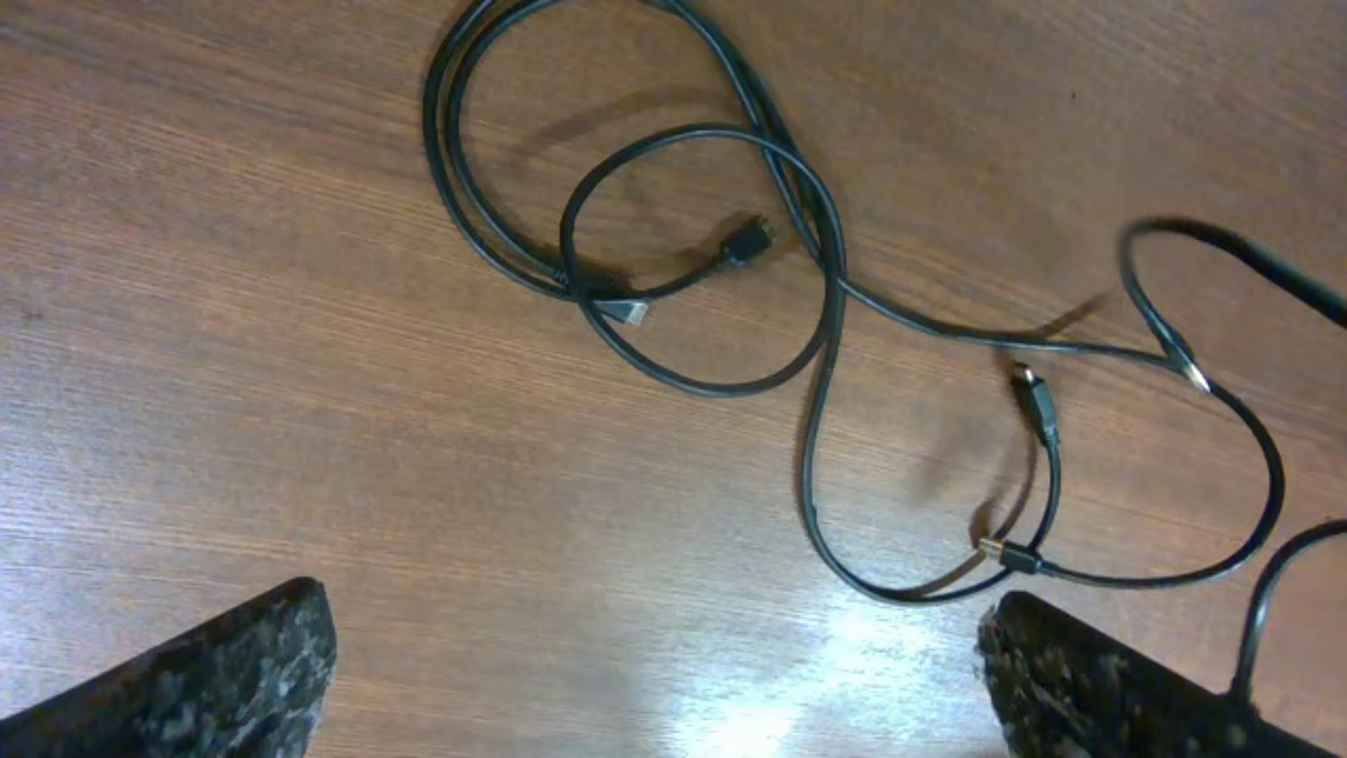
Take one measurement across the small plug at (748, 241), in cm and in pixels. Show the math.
Physical size: about 2.8 cm
Opposite edges: (722, 259), (770, 228)
Apparent size = sqrt((770 - 722)^2 + (259 - 228)^2) = 57 px
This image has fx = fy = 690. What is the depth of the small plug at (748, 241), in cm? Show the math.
Distance = focal length * physical size / apparent size = 690 * 2.8 / 57 = 33.9 cm
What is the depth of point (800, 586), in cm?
36.7
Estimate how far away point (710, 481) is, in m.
0.345
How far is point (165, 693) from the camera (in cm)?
6.3
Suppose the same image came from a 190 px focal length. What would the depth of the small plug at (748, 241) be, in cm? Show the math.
Distance = focal length * physical size / apparent size = 190 * 2.8 / 57 = 9.3 cm
